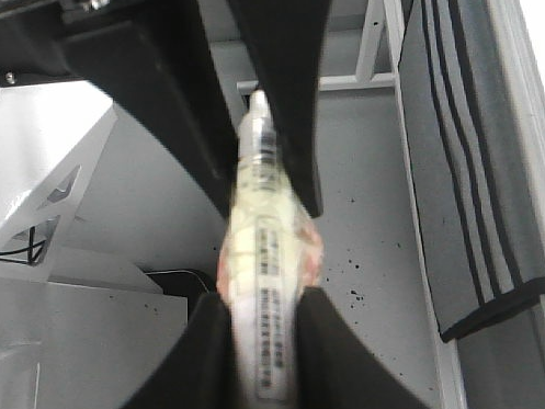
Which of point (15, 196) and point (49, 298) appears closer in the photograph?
point (15, 196)

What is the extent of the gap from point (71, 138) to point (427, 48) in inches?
14.87

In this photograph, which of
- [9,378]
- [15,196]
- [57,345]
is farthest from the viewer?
[57,345]

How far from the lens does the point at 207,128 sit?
5.10 inches

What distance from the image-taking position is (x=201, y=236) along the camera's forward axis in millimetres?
1179

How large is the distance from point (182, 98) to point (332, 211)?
3.362ft

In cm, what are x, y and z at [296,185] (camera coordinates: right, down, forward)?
(0.6, -0.5, 13.4)

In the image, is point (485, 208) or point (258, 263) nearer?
point (258, 263)

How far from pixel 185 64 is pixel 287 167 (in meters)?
0.035

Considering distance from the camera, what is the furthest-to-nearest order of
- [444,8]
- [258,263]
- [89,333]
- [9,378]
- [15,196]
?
[89,333] → [444,8] → [15,196] → [9,378] → [258,263]

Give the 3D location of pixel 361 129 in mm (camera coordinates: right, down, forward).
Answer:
(196, -165, 1186)

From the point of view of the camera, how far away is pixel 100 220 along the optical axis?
3.971 ft

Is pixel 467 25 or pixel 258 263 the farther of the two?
pixel 467 25

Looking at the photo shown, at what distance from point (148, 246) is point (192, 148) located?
108.5cm

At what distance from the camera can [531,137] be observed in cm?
30.1

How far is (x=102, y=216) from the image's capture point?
3.981 feet

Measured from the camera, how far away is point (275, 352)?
0.097m

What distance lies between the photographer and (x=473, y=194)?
1.559 feet

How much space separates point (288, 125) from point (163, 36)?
1.32 inches

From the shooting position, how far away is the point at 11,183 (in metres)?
0.448

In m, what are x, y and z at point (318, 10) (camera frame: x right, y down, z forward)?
(0.009, -0.037, 0.103)

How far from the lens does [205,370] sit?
0.273 ft

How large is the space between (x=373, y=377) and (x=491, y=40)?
12.64 inches
